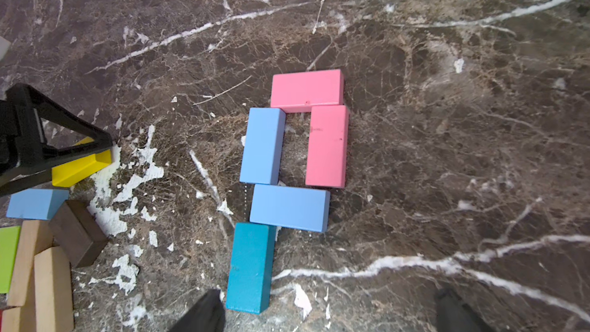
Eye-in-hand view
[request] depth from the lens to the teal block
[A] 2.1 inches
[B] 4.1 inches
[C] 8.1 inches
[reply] [C]
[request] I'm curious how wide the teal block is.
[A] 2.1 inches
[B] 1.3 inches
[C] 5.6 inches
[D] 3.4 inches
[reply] [B]
